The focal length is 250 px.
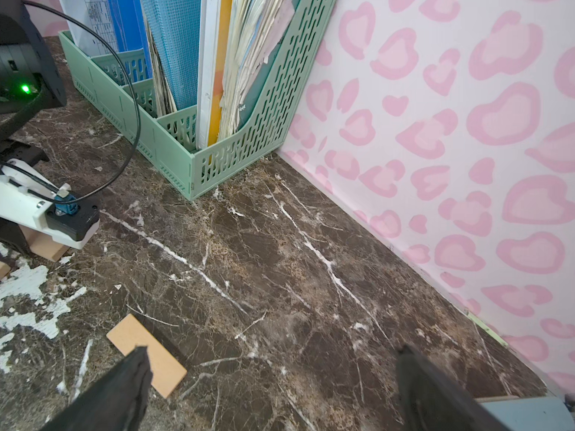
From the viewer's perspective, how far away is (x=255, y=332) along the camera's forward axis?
317 mm

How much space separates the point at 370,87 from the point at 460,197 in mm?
216

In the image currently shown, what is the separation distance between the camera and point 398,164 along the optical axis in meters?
0.440

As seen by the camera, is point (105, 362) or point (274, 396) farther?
point (274, 396)

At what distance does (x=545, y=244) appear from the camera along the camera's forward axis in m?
0.376

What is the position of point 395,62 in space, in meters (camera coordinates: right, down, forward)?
(0.156, -0.208, 0.378)

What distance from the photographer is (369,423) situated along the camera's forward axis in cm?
30.5

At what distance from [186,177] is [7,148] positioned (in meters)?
0.184

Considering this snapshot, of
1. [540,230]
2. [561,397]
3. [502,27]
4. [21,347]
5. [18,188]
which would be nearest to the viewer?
[18,188]

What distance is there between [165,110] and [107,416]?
0.397 metres

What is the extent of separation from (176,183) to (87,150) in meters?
0.154

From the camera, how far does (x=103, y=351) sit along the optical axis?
25.3 cm

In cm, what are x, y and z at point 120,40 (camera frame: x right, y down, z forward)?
(-28.7, -27.9, 41.3)

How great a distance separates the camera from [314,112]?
48.2cm

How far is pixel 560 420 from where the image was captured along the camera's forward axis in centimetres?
32.3

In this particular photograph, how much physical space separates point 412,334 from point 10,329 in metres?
0.507

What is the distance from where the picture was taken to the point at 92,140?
0.394m

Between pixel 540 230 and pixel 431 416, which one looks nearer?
pixel 431 416

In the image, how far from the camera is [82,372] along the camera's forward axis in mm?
239

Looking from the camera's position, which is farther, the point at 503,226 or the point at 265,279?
the point at 503,226

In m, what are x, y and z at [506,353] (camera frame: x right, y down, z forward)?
(0.364, 0.215, 0.436)

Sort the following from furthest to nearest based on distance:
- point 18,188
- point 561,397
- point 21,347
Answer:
point 561,397
point 21,347
point 18,188

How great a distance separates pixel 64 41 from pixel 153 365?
18.94 inches
